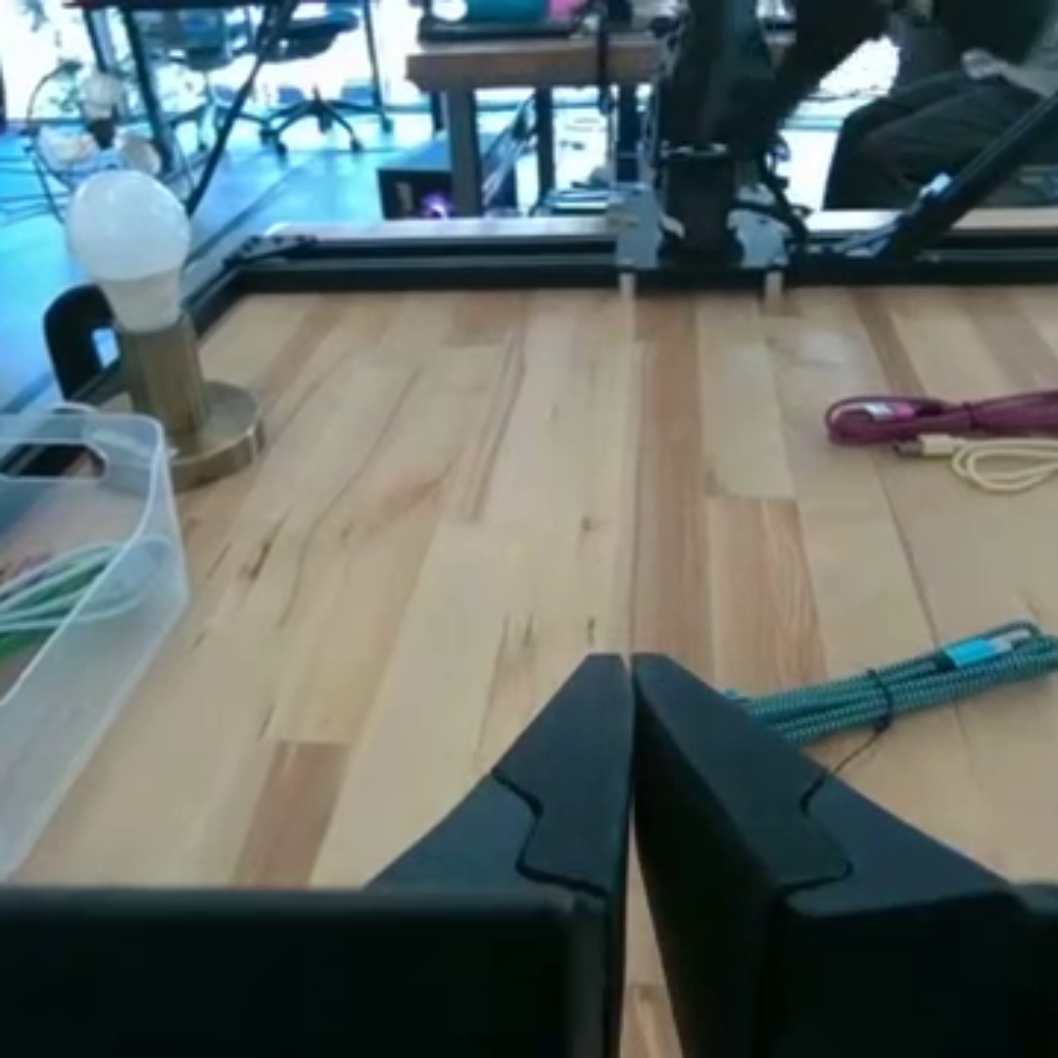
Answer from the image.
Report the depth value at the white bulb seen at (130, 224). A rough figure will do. The scene depth at the white bulb seen at (130, 224) is 18 inches.
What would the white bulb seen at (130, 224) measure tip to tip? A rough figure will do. The length of the white bulb seen at (130, 224) is about 3 inches.
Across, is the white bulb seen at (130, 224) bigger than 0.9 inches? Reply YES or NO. YES.
